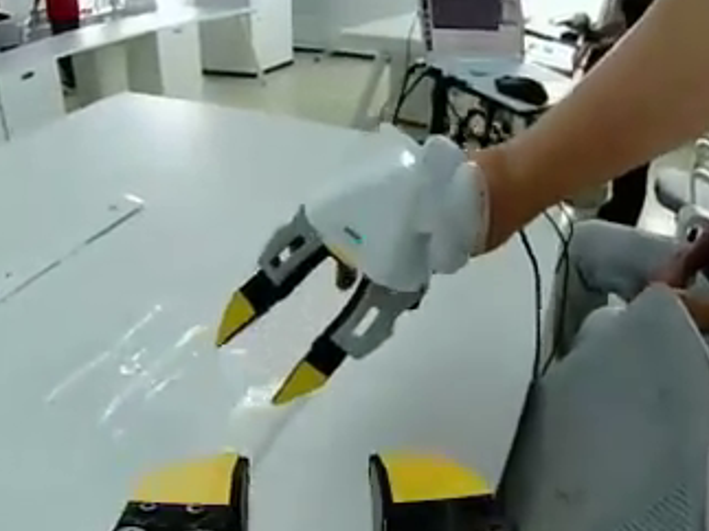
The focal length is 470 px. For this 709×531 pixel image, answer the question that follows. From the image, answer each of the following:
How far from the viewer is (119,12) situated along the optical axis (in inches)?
149.74

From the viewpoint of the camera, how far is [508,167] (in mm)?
280

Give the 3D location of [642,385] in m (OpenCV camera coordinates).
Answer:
(0.216, 0.091, 0.289)

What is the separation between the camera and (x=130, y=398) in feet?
1.24

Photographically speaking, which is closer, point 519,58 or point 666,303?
point 666,303

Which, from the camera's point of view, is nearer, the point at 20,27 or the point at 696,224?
the point at 696,224

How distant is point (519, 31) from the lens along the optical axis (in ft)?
3.18

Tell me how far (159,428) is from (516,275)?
442mm

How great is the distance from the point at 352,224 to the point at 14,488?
35.5cm

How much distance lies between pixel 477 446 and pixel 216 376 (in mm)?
245

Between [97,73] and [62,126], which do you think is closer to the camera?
[62,126]

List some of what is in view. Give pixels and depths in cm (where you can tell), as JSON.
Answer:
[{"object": "flat white strip", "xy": [62, 249], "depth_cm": 55.3}, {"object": "clear plastic zip bag", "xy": [150, 354]}]

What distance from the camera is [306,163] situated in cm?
79.4

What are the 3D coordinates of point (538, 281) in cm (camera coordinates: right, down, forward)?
(22.8, 2.2, 54.0)

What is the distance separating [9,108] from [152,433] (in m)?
2.40

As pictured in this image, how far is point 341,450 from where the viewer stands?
36.0 cm

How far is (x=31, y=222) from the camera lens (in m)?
0.60

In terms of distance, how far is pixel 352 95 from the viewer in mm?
3740
